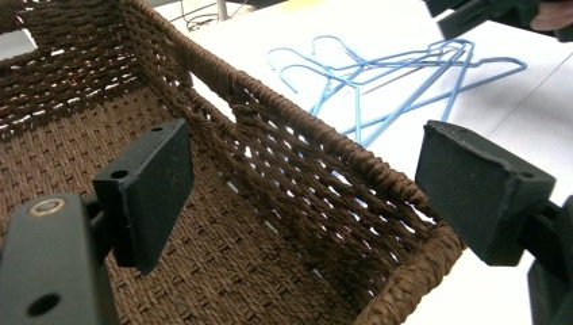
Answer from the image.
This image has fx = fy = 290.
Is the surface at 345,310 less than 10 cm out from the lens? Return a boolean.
false
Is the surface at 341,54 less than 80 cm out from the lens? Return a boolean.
true
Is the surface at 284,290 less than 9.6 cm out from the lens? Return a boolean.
false
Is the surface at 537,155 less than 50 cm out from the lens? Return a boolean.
true
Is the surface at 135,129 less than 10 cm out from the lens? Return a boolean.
false
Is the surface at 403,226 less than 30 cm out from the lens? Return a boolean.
true
